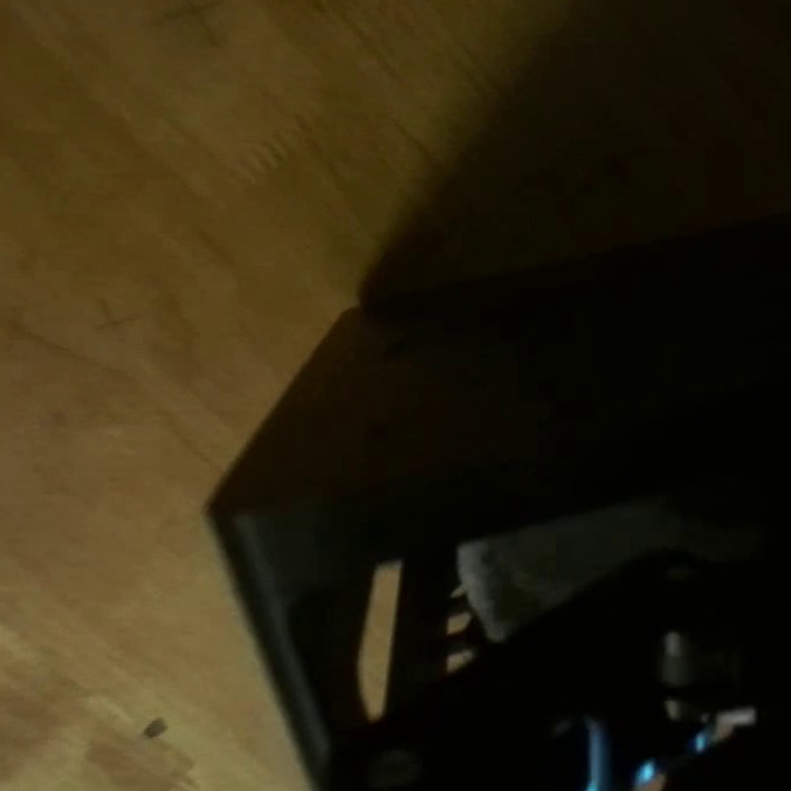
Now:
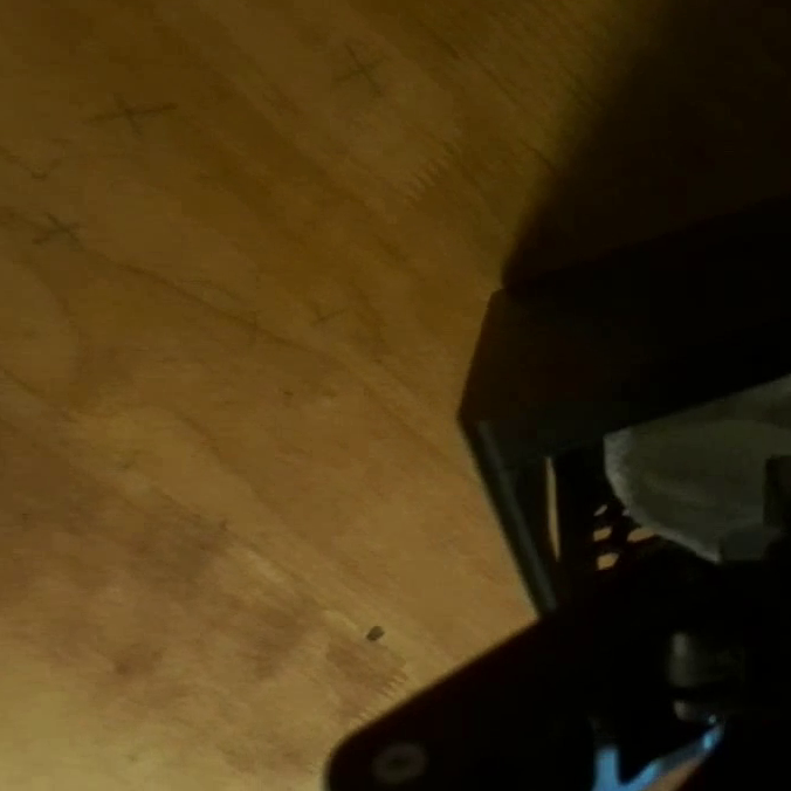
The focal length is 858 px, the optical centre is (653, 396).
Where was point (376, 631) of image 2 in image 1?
[157, 725]
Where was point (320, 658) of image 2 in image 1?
[76, 757]
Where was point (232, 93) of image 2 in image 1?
[7, 16]
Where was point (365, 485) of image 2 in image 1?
[157, 539]
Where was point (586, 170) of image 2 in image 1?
[476, 171]
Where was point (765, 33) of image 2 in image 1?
[706, 34]
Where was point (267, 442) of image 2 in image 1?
[23, 478]
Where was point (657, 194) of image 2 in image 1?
[561, 210]
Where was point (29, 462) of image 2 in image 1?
out of view
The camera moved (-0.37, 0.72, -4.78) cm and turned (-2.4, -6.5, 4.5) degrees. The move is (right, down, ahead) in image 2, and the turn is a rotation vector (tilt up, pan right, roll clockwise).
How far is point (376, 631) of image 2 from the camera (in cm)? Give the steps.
Match in image 1: (157, 725)
Lens distortion: small
Corrected for the turn = (157, 725) rotated by (2.4, 6.5, -4.5) degrees = (309, 699)
Parallax in y = 699 - 631 = 68 px
Pixels from centre = 699 - 396 = 303 px
Depth = (focal length * move down - pixels from centre * move ahead) / parallax = (858 * 0.72 - 303 * (-4.78)) / 68 = (617.76 - (-1448.34)) / 68 = 2066.1 / 68 = 30.4 cm
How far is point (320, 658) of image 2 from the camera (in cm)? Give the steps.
Match in image 1: (76, 757)
Lens distortion: small
Corrected for the turn = (76, 757) rotated by (2.4, 6.5, -4.5) degrees = (241, 731)
Parallax in x = 241 - 320 = -79 px
Pixels from centre = 241 - 653 = -412 px
Depth = (focal length * move right - pixels from centre * move ahead) / parallax = (858 * (-0.37) - (-412) * (-4.78)) / (-79) = (-317.46 - 1969.36) / (-79) = -2286.82 / (-79) = 28.9 cm
